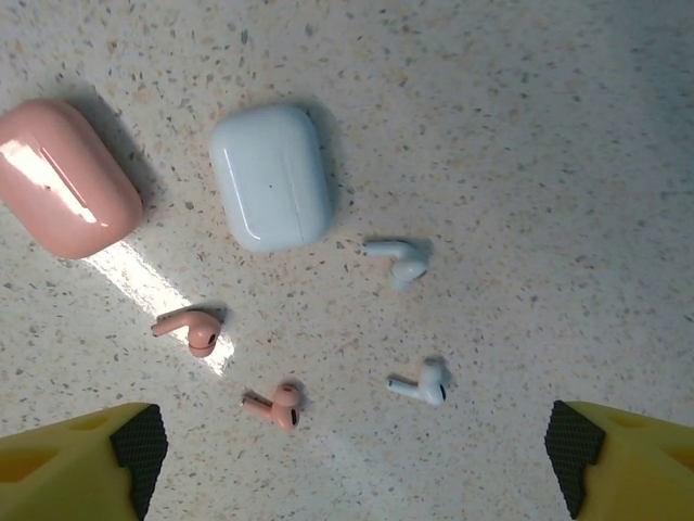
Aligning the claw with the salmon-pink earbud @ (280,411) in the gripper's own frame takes 3.7 cm left and 9.2 cm down.
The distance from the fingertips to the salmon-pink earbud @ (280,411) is 13.6 cm.
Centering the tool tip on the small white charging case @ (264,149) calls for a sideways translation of 3.5 cm left.
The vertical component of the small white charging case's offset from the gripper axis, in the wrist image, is 3.9 cm up.
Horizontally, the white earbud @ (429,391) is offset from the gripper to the right.
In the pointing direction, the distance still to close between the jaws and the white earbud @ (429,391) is 10.3 cm.
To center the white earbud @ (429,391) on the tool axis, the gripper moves 4.1 cm right and 8.6 cm down.
